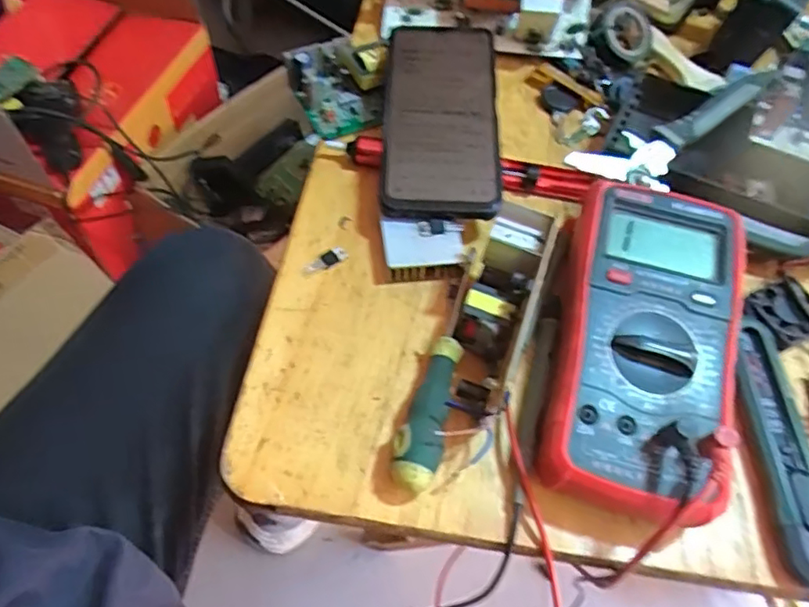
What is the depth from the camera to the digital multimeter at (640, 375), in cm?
32.7
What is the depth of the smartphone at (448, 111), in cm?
41.0
